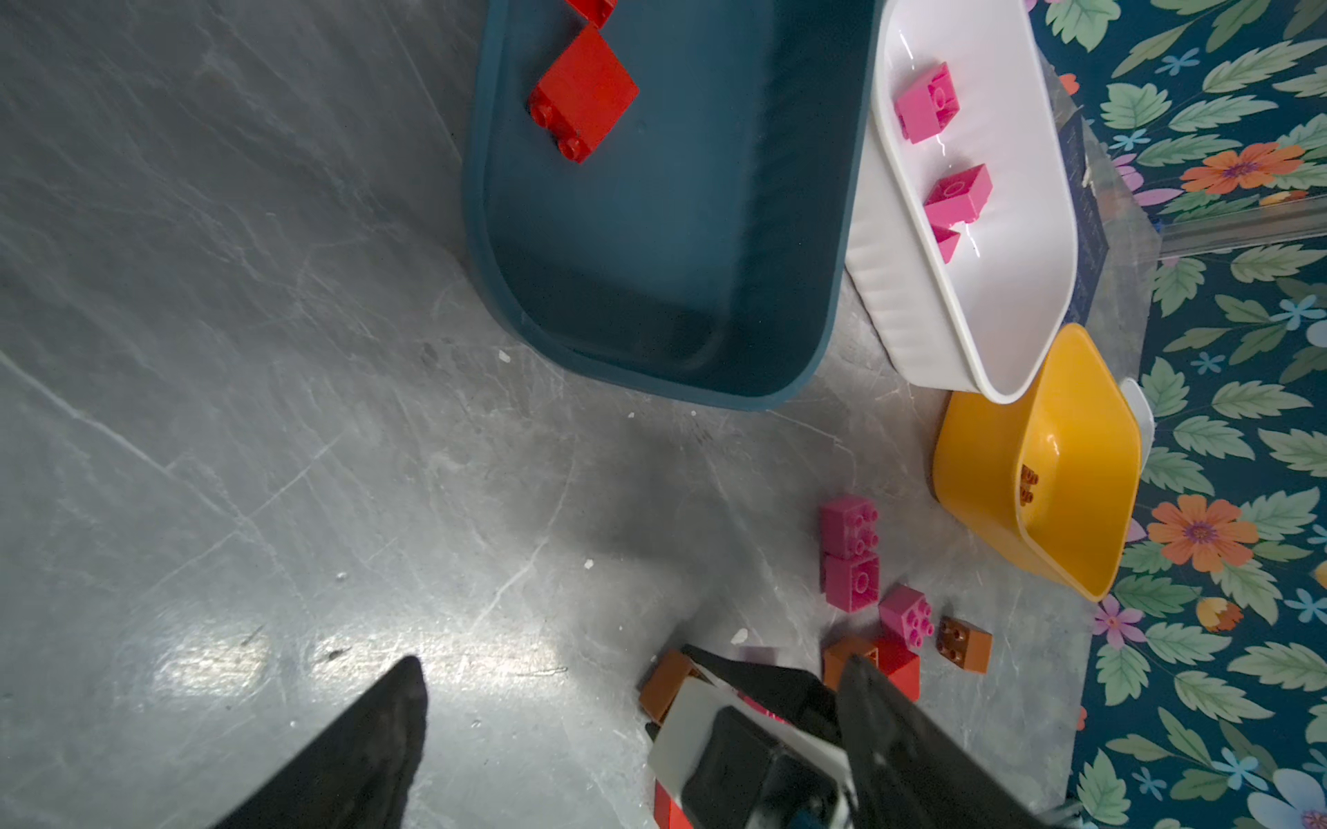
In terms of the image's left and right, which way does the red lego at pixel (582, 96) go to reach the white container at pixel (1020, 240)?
right
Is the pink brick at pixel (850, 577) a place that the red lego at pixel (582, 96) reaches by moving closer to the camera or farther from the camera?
farther
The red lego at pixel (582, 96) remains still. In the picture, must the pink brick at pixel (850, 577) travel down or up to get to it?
up
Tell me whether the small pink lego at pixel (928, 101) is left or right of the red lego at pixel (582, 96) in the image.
right
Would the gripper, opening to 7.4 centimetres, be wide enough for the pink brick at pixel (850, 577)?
yep
